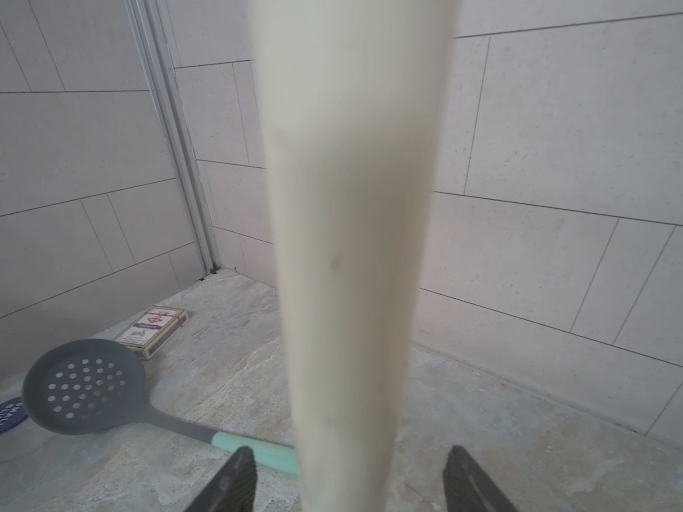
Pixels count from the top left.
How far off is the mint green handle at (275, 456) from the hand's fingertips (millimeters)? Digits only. 245
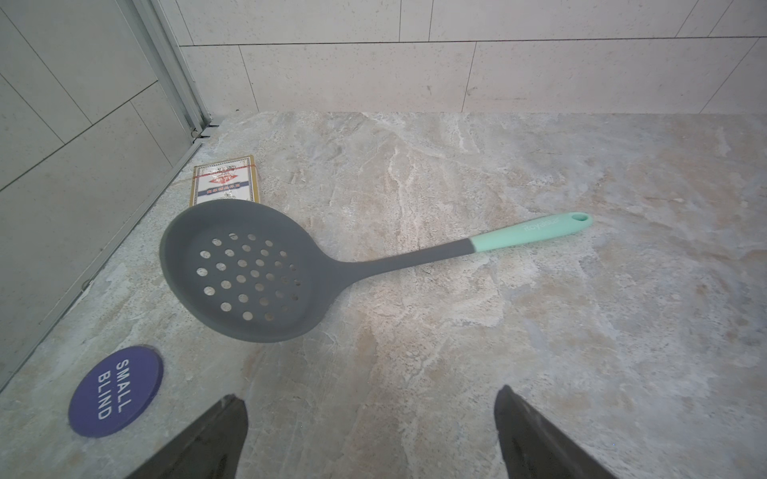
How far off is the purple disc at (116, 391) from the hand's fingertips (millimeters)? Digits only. 165
